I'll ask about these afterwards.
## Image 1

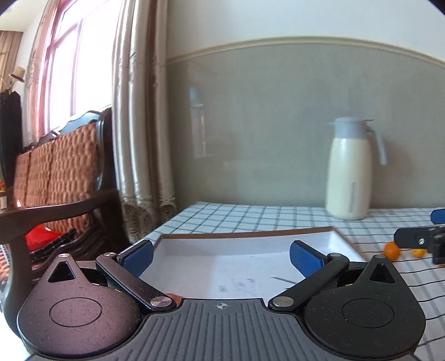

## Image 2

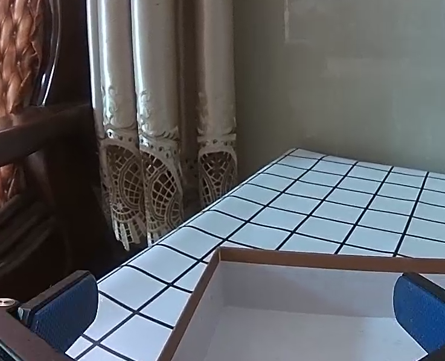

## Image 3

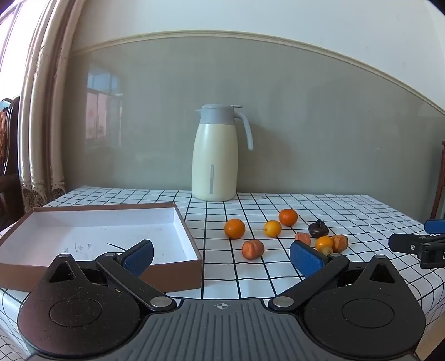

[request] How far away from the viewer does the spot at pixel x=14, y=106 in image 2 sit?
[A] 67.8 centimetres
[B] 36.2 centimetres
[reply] A
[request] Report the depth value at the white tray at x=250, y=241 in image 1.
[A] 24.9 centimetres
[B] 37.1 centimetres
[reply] B
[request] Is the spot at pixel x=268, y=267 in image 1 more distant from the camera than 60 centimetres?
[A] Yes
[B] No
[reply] B
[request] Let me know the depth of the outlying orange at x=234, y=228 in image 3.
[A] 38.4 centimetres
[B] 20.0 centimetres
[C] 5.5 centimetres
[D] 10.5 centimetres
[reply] A
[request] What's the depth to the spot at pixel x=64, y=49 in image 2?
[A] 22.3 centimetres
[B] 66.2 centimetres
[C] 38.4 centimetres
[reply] B
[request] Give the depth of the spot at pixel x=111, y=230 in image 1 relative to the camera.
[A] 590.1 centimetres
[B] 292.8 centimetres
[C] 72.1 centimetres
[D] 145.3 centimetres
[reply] C
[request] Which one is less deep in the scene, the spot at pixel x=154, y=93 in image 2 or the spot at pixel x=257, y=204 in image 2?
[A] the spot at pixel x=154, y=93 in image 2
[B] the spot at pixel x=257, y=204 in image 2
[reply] B
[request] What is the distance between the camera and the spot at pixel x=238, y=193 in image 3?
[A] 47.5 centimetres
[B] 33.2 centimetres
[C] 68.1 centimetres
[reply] C
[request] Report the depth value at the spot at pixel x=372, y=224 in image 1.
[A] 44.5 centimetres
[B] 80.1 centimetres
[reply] A
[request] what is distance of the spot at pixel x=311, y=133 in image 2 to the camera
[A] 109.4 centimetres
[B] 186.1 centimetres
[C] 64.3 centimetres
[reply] C
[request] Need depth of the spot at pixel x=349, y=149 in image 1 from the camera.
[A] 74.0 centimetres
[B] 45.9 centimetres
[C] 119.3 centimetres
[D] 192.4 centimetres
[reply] B
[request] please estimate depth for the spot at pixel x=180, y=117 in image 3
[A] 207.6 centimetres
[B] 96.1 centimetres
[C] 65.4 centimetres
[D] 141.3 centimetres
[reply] C
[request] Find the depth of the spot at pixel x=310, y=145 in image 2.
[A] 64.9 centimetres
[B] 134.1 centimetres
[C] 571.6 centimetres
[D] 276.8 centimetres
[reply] A
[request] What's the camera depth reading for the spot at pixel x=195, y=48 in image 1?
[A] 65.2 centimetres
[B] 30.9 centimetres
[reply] A
